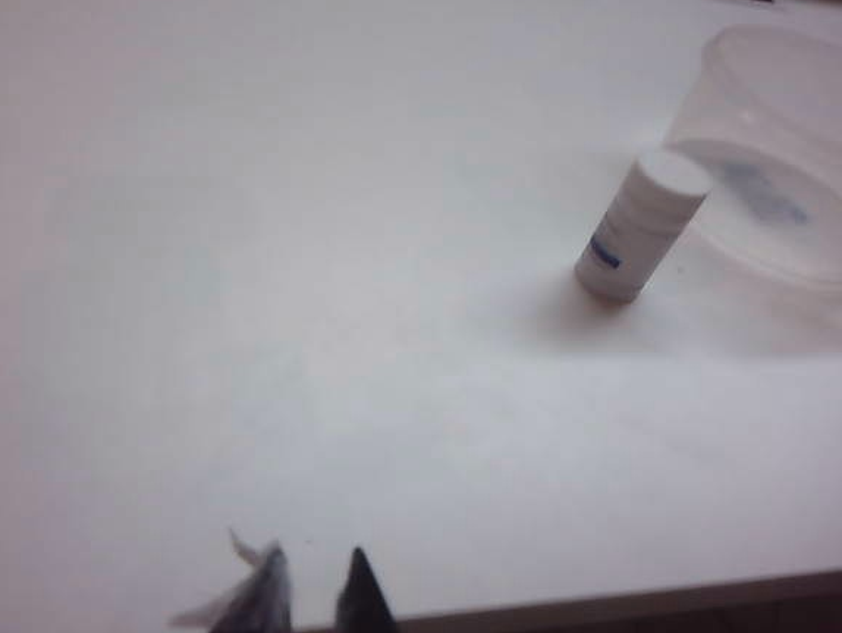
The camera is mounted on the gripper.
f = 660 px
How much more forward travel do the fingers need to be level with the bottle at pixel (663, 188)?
19.3 cm.
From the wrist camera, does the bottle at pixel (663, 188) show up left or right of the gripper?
Right.
